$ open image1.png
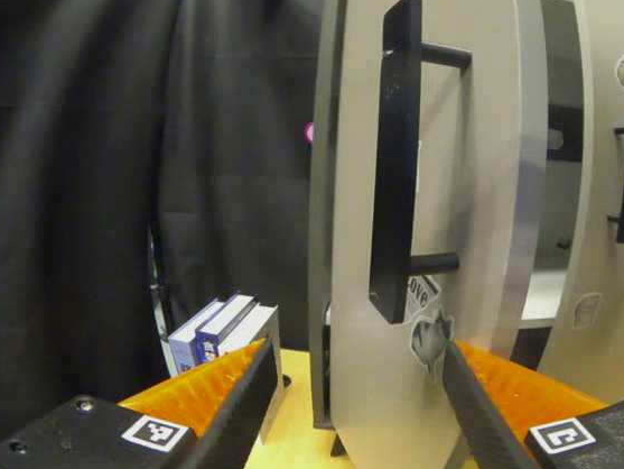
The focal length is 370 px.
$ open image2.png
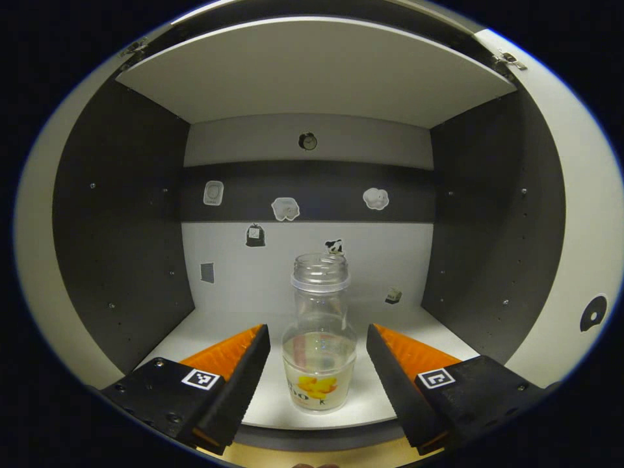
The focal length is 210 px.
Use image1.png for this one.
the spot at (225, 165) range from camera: 74 cm.
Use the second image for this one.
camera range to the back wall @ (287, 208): 35 cm.
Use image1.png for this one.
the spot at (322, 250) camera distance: 37 cm.
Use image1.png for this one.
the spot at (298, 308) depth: 80 cm.
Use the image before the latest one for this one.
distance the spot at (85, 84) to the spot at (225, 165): 36 cm.
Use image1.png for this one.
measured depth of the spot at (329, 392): 43 cm.
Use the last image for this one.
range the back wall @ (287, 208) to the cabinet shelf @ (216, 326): 28 cm.
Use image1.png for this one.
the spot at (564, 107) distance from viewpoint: 50 cm.
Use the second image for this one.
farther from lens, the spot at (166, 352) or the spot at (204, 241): The spot at (204, 241).
